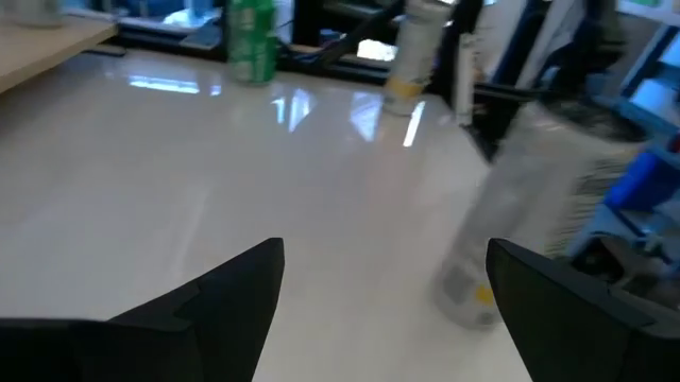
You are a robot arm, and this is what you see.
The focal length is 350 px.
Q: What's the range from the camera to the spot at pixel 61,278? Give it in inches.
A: 8.5
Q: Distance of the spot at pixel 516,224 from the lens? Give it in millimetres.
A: 192
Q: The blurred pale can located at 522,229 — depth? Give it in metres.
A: 0.191
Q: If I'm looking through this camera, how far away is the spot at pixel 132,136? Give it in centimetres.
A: 34.8
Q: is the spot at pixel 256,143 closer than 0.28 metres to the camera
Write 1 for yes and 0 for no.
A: 0
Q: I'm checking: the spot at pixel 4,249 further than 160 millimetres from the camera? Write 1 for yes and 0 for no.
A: 1
